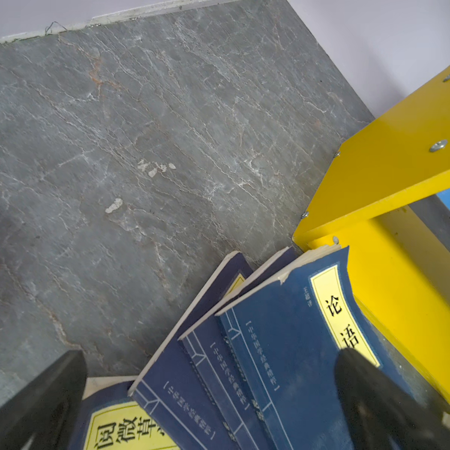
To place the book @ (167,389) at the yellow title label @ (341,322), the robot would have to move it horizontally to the right in the image.
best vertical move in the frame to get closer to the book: down
